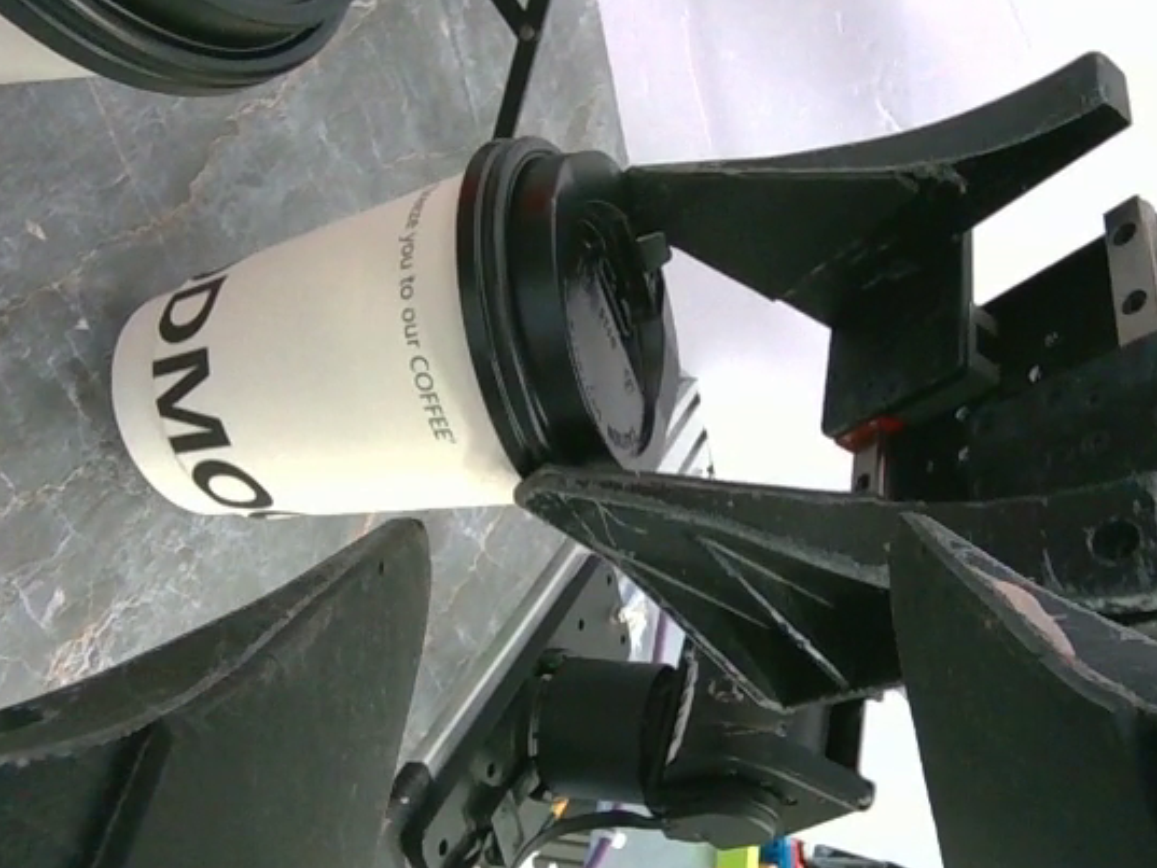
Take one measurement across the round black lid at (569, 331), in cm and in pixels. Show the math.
Actual span ≈ 6.9 cm
Edge pixels: (549, 145), (584, 464)
Span in the image = √((584 - 549)² + (464 - 145)²) = 321 px
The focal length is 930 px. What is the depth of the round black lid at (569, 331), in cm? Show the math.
Distance = focal length · actual span / span in the image = 930 · 6.9 / 321 = 20.0 cm
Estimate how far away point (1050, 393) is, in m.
0.193
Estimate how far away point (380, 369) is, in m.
0.192
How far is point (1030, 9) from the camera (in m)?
0.515
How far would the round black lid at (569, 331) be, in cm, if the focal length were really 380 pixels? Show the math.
Distance = focal length · actual span / span in the image = 380 · 6.9 / 321 = 8.2 cm
